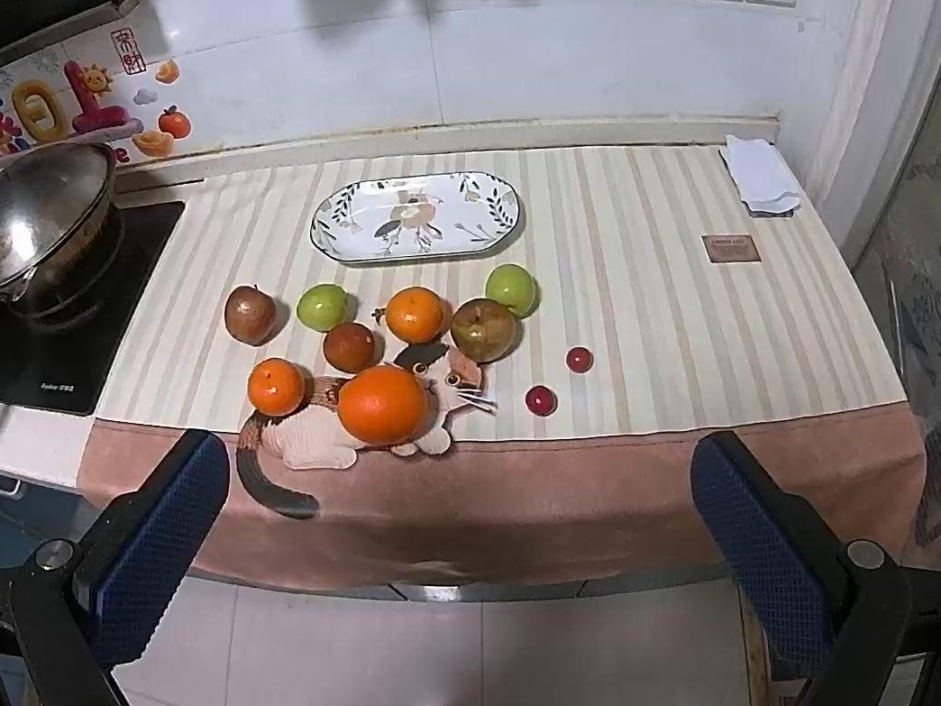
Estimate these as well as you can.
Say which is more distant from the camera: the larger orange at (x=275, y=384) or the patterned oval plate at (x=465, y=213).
the patterned oval plate

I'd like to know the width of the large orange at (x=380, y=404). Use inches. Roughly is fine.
3 inches

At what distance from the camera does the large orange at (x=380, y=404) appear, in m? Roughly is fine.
0.50 meters

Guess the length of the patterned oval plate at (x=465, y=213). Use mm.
280 millimeters

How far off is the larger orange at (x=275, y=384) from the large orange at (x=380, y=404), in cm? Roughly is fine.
13 centimeters

